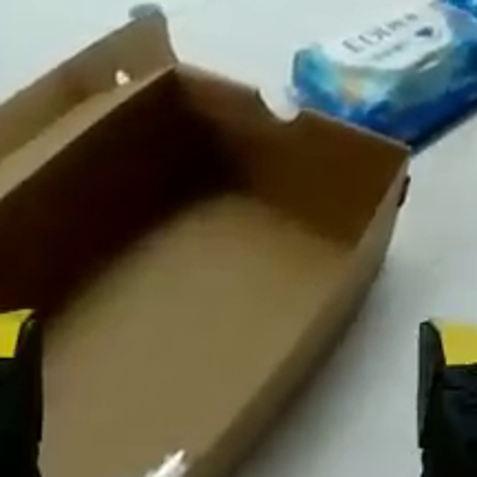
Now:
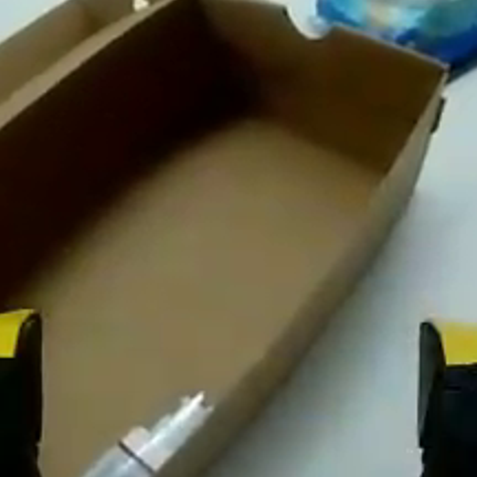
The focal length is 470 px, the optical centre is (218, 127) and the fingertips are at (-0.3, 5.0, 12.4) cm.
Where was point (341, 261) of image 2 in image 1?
[312, 330]
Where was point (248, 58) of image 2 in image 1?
[226, 135]
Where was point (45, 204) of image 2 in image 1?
[35, 273]
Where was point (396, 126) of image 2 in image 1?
[363, 204]
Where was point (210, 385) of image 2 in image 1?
[190, 444]
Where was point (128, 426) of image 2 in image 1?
out of view
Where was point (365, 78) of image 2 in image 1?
[333, 159]
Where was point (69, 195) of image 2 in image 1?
[58, 264]
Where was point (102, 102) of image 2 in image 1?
[88, 180]
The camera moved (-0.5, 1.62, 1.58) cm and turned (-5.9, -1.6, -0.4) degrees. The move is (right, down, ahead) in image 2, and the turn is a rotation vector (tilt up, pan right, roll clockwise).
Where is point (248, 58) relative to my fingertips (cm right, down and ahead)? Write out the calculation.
Same point in image 1: (226, 135)
Lens distortion: small
Corrected for the turn = (226, 135) rotated by (5.9, 1.6, 0.4) degrees = (239, 87)
Disparity in y = 87 - 58 = 29 px
Pixels from centre = 87 - 127 = -40 px
Depth = (focal length * move down - pixels from centre * move ahead) / disparity = (470 * 1.62 - (-40) * 1.58) / 29 = (761.4 - (-63.2)) / 29 = 824.6 / 29 = 28.4 cm
Right of the camera = (x - centre x) * depth / focal length = (248 - 218) * 28.4 / 470 = 1.8 cm
Down from the camera = (y - centre y) * depth / focal length = (58 - 127) * 28.4 / 470 = -4.2 cm
Offset = (right, down, depth) - fingertips = (1.8, -4.2, 28.4) - (-0.3, 5.0, 12.4) = (2.1, -9.2, 16.0) cm
Would the fingertips close on that exact spot? no
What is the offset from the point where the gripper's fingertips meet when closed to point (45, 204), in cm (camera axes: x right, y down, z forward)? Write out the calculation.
Same point in image 1: (35, 273)
Lens distortion: too large to triangulate
Depth ≈ 23.7 cm
Right of the camera ≈ -9.3 cm
Down from the camera ≈ 4.1 cm
Offset = (right, down, depth) - fingertips = (-9.3, 4.1, 23.7) - (-0.3, 5.0, 12.4) = (-9.0, -0.9, 11.3) cm
Would the fingertips close on that exact spot? no
